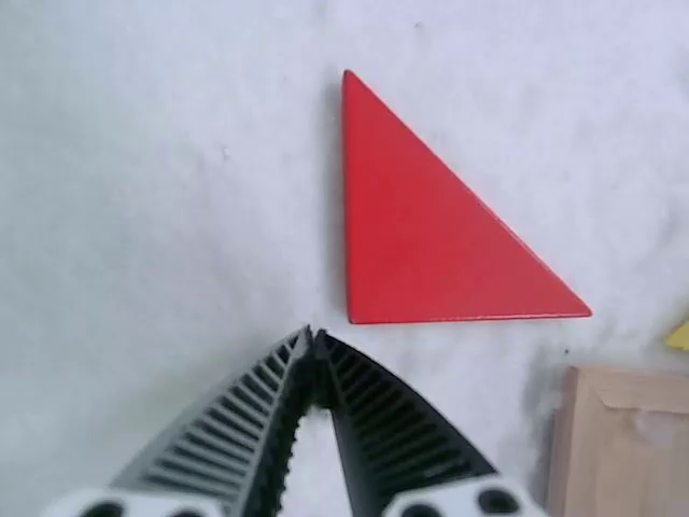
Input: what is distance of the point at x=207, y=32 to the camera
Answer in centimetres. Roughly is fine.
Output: 13 cm
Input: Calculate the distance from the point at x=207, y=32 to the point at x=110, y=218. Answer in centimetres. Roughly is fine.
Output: 6 cm
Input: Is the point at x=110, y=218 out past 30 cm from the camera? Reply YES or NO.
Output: NO
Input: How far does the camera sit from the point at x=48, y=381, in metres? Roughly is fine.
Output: 0.13 m
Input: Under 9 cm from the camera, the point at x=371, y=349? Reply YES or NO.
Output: NO
